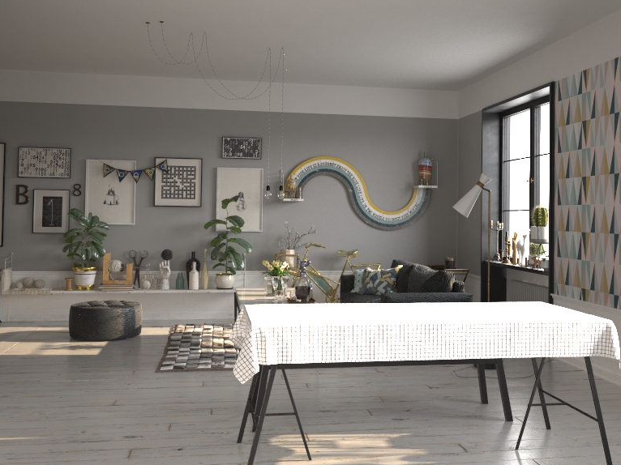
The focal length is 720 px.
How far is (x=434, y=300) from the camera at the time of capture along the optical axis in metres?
6.66

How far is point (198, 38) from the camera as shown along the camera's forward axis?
22.6ft

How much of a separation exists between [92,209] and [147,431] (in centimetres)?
494

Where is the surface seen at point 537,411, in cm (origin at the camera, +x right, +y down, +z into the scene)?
(153, 121, 485)

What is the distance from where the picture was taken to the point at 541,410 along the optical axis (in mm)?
4889

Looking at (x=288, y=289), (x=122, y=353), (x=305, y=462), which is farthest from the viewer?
(x=288, y=289)

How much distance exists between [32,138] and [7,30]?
2190mm

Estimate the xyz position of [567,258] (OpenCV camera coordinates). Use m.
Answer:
(2.35, 0.24, 6.49)

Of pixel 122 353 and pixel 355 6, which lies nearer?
pixel 355 6

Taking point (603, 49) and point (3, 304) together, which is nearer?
point (603, 49)

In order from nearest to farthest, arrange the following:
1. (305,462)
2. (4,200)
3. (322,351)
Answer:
(322,351), (305,462), (4,200)

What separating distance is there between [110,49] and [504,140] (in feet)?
15.0

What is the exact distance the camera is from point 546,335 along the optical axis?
11.9 feet

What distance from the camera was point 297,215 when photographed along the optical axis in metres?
9.20

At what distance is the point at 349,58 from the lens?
7610mm

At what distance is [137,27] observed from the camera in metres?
6.55

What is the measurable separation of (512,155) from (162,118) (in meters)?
4.33

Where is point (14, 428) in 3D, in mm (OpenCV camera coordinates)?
(-1777, 1176, 4498)

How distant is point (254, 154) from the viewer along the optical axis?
358 inches

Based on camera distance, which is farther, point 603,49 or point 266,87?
point 266,87

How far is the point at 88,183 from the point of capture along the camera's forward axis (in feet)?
29.0

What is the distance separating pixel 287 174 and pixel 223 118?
107cm

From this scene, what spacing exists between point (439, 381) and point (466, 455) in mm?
1778
